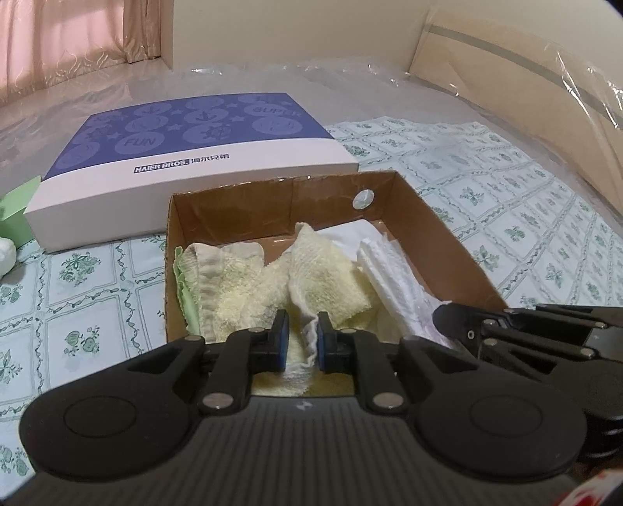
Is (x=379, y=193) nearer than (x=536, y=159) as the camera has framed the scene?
Yes

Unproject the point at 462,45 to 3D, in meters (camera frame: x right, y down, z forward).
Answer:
(0.786, -0.999, 1.022)

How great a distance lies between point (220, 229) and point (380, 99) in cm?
67.9

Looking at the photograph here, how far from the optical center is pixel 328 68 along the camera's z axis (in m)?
0.953

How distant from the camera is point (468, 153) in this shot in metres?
0.529

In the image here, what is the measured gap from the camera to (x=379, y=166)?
40.8cm

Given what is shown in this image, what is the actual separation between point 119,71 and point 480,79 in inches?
68.51

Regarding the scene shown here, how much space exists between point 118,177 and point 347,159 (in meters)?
0.232

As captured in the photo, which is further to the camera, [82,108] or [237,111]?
[82,108]

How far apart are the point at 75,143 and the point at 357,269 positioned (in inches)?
15.14

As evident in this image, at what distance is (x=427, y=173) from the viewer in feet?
1.356

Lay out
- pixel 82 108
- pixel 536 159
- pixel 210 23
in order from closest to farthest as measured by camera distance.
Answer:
1. pixel 82 108
2. pixel 536 159
3. pixel 210 23

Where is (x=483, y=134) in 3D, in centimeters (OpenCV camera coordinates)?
(53.7, -33.8, 70.6)

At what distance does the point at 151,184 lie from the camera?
9.06 inches

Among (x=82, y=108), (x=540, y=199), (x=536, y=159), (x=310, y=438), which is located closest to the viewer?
(x=310, y=438)

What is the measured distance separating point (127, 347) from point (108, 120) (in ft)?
1.135

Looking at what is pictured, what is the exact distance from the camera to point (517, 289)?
0.865 feet

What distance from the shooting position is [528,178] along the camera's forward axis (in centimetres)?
53.7

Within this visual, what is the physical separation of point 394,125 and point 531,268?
40.2 centimetres

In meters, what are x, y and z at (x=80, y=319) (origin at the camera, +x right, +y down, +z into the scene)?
(-0.189, 0.061, 0.187)

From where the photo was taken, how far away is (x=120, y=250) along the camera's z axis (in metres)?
0.245

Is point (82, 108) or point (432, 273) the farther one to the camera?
point (82, 108)

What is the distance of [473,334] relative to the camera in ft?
0.498
